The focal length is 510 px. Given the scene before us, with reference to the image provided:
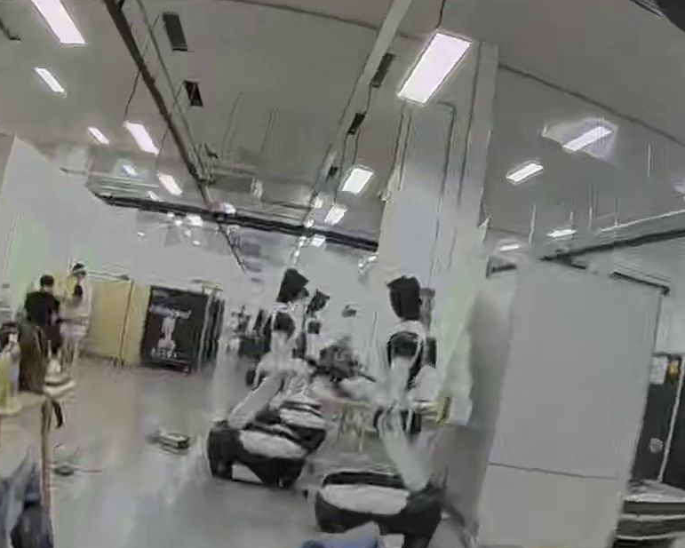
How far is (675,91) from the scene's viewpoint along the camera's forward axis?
533.5cm

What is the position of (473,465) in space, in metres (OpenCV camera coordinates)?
(0.807, 1.161, 2.864)

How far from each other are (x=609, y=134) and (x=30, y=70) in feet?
27.254

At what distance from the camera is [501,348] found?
2.889 m

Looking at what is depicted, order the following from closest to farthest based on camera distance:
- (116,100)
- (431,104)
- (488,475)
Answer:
(488,475) → (431,104) → (116,100)

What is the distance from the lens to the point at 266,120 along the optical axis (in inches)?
309.18

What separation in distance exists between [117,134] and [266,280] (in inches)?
129.11

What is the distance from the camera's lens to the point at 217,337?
277.54 inches

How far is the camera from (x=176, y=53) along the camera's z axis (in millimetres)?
6634

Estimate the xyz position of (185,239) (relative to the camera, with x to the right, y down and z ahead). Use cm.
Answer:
(-233.8, -55.0, 733.6)

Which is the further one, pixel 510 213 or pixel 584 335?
pixel 510 213

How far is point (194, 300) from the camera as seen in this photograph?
276.44 inches

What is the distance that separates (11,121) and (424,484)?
7117mm

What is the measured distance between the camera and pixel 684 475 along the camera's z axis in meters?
3.113

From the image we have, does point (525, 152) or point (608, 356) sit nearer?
point (608, 356)

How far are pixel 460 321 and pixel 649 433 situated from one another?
2.085 meters

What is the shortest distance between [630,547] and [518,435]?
53.27 inches

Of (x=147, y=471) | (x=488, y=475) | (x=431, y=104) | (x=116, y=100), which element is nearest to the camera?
(x=488, y=475)

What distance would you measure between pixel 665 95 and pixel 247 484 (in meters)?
6.582

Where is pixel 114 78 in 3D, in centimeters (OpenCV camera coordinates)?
(-315.5, -279.1, 634.5)

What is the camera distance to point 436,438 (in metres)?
3.341

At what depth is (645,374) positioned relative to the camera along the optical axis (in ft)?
8.732

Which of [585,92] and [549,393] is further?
[585,92]
